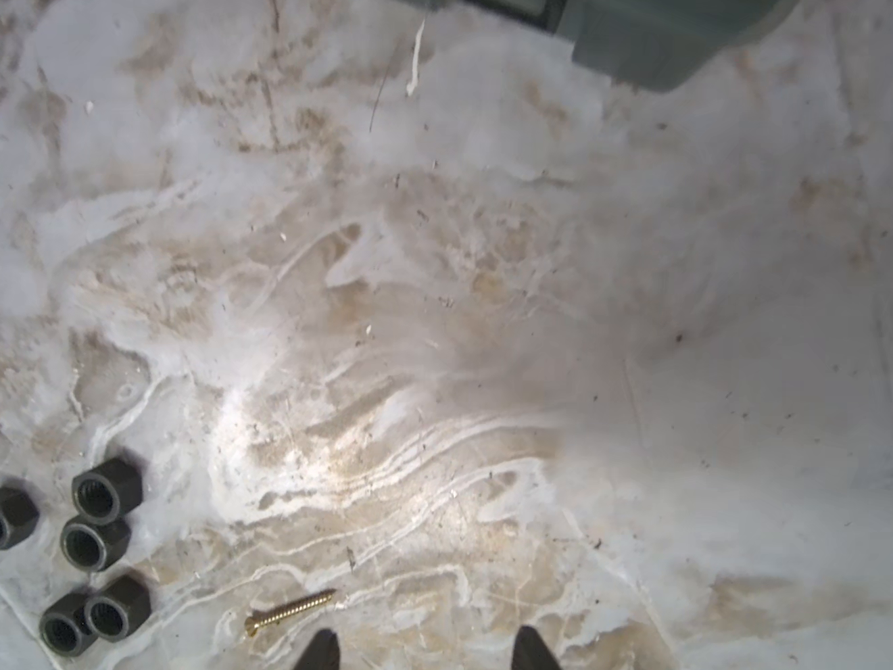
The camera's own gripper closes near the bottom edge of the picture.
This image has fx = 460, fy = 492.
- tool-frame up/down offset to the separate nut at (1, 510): 3.2 cm down.
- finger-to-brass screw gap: 11.6 cm.
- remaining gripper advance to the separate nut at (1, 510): 8.2 cm.
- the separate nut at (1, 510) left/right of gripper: Left.
